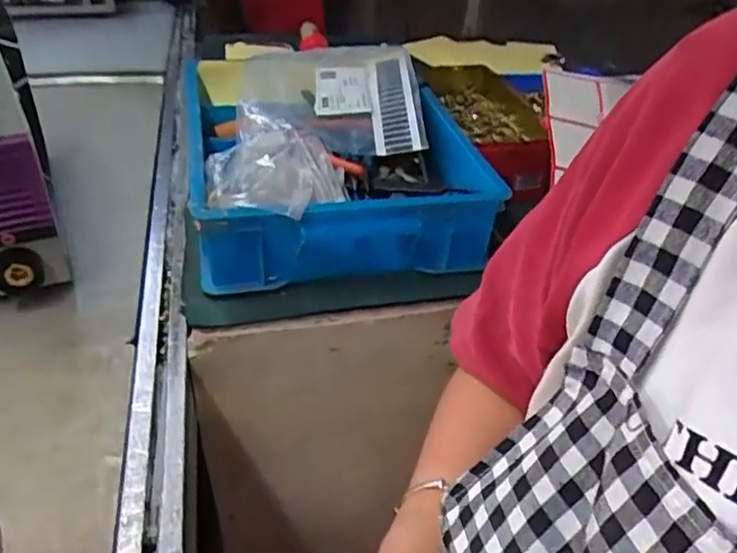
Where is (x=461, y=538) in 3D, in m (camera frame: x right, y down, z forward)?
(0.041, 0.117, 0.290)

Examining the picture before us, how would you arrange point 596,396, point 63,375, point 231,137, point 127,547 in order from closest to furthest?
point 596,396
point 127,547
point 63,375
point 231,137

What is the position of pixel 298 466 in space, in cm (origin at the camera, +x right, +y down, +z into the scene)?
(-7.4, 20.1, 68.7)

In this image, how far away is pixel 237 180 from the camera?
55.8 cm

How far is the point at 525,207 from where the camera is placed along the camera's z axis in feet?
2.381

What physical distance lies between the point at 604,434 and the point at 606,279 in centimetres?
6.2

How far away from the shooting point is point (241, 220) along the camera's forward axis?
0.515 m

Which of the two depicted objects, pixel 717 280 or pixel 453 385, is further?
pixel 453 385

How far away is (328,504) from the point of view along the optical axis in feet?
2.451

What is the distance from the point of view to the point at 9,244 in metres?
0.532

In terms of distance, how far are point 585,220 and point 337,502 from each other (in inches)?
21.92

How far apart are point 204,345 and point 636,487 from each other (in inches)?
15.22

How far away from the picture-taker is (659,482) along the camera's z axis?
0.716ft

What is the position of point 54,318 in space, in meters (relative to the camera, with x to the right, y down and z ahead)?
(-0.274, 0.036, 0.564)

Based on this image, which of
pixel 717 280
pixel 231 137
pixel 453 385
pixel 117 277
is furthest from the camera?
pixel 117 277

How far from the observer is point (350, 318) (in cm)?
55.3

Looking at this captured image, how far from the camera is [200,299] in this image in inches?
21.89

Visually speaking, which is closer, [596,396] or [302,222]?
[596,396]

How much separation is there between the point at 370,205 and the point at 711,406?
0.362 meters

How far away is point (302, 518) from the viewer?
2.435ft

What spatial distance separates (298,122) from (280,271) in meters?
0.198

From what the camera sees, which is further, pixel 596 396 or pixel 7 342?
pixel 7 342

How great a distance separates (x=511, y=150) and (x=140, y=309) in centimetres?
39.9
